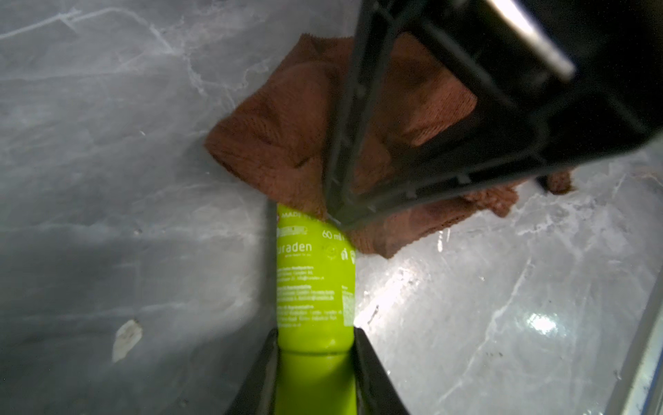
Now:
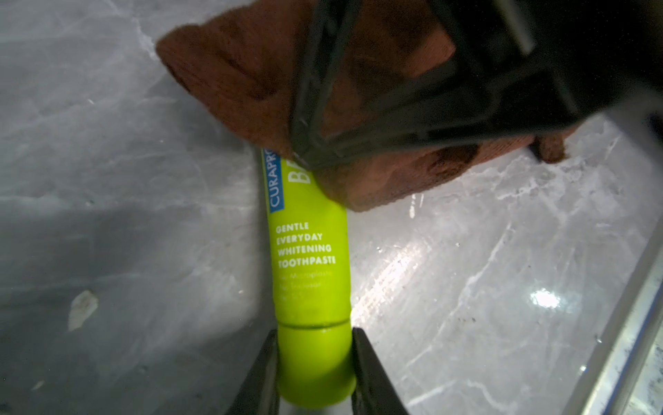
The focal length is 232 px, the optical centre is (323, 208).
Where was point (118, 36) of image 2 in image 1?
[170, 73]
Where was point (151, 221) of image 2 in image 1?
[196, 251]
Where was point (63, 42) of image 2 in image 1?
[119, 77]
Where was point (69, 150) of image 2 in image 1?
[121, 180]
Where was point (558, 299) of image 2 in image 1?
[579, 334]
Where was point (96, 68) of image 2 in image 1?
[149, 102]
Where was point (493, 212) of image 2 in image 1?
[514, 247]
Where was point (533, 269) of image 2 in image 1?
[553, 304]
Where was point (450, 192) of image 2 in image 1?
[474, 227]
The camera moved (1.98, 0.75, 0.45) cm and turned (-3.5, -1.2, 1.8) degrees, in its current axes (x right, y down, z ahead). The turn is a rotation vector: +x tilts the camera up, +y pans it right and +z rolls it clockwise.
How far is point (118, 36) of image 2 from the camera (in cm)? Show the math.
Same point in image 1: (170, 73)
Lens distortion: small, but non-square pixels can throw off triangulation
Depth by eye ≈ 10.6 cm
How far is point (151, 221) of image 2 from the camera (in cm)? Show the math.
Same point in image 1: (196, 251)
Lens distortion: small
Without the rotation = (196, 251) rotated by (3.5, 1.2, -1.8) degrees = (205, 240)
Shift in x = 205 - 151 = 54 px
Pixels from centre = 205 - 323 = -118 px
Depth = (focal length · move right - pixels from centre · move ahead) / shift = (232 · 1.98 - (-118) · 0.45) / 54 = (459.36 - (-53.1)) / 54 = 512.46 / 54 = 9.5 cm
